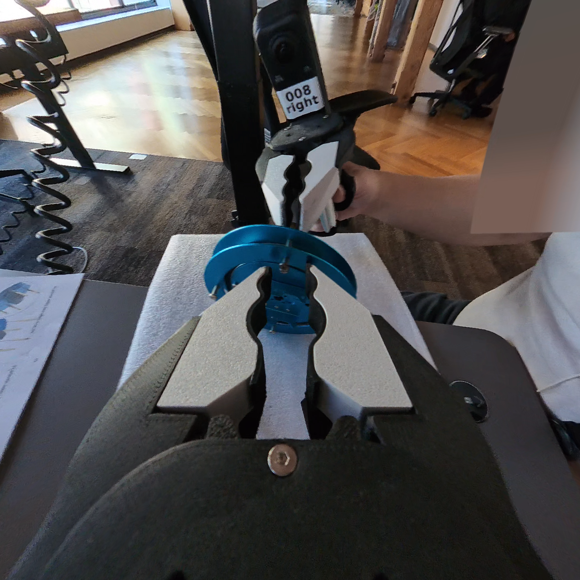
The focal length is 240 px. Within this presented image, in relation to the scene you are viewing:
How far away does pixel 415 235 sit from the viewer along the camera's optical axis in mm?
1445

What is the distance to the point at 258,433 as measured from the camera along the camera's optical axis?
190 mm

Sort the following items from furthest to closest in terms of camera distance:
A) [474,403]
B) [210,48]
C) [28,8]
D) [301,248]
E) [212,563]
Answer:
[210,48]
[28,8]
[474,403]
[301,248]
[212,563]

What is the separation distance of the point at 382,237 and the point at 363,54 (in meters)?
4.750

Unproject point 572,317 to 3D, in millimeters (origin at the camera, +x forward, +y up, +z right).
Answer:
(211, -24, 245)

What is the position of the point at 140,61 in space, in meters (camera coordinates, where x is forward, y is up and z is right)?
(3.475, 3.267, -2.133)

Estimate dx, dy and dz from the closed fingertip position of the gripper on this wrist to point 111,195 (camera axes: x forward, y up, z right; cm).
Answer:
(139.7, 58.7, -113.6)

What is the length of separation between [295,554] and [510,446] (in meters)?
0.246

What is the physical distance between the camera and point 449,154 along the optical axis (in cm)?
215.8

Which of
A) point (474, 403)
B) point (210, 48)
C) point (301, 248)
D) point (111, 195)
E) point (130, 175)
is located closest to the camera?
point (301, 248)

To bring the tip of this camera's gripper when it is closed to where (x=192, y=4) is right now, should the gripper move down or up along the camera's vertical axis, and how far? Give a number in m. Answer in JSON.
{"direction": "up", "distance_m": 0.823}

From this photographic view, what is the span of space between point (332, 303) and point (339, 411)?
4.3 centimetres

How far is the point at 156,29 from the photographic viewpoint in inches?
175.93

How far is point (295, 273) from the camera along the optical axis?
16.2 cm

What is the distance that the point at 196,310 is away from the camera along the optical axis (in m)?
0.255

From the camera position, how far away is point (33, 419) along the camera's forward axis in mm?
193

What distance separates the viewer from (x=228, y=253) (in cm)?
15.6

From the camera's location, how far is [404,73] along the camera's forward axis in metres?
2.613

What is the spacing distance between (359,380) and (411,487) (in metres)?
0.027

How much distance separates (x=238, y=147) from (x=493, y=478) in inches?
23.11

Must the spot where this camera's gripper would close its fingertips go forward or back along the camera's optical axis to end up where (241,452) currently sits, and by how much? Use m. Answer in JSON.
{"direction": "back", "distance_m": 0.102}

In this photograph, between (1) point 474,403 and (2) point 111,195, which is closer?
(1) point 474,403

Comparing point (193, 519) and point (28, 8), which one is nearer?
point (193, 519)

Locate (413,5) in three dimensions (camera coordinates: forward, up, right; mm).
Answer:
(3977, 4648, 2022)

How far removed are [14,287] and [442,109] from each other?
4027 mm

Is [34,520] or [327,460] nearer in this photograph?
[327,460]

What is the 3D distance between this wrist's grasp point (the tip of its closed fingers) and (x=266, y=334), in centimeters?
10.8
